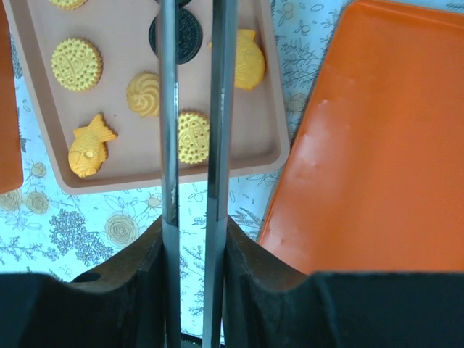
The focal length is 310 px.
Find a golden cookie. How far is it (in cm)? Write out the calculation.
Pixel: (77, 65)
Edge pixels: (77, 38), (77, 90)
Apparent span = 90 - 38 = 52 px
Physical span: about 4.7 cm
Distance = focal length * physical span / apparent span = 310 * 4.7 / 52 = 28.0 cm
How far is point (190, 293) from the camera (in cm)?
35.6
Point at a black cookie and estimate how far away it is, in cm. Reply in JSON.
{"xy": [190, 28], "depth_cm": 26.5}
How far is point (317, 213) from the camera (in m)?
0.309
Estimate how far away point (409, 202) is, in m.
0.292
